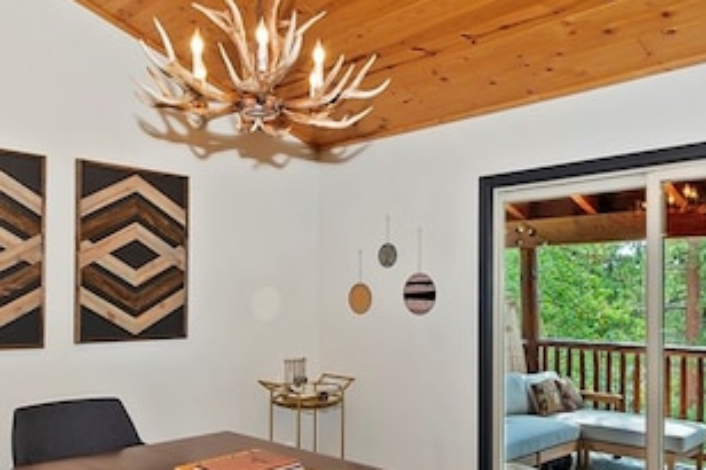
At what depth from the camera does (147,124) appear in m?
3.77

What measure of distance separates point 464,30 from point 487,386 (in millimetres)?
1854

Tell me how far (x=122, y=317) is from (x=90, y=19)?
62.0 inches

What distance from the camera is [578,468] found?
349 cm

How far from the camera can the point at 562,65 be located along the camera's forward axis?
10.3ft

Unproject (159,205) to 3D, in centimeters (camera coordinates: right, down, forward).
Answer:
(-109, -15, 376)

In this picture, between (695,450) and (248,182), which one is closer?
(695,450)

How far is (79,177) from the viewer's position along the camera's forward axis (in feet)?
11.3

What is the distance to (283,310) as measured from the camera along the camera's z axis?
4.37 m

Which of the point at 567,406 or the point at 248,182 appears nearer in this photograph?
the point at 567,406

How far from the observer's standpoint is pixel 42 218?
3.31 metres

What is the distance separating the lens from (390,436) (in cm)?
403

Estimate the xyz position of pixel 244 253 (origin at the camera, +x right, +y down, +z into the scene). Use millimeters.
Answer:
(-686, 133, 4178)

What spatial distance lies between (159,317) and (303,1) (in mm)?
1875

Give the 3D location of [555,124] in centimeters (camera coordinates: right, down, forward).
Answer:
(106, -56, 340)

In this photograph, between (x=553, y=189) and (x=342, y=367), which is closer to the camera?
(x=553, y=189)

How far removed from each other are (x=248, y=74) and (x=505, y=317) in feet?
7.33

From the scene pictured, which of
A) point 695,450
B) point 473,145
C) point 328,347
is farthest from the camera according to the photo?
point 328,347

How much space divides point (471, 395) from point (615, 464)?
2.78 feet

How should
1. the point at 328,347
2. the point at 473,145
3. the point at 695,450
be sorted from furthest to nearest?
the point at 328,347 → the point at 473,145 → the point at 695,450

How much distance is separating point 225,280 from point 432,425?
1.55 metres

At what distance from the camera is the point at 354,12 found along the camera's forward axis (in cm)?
309

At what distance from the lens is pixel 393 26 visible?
123 inches
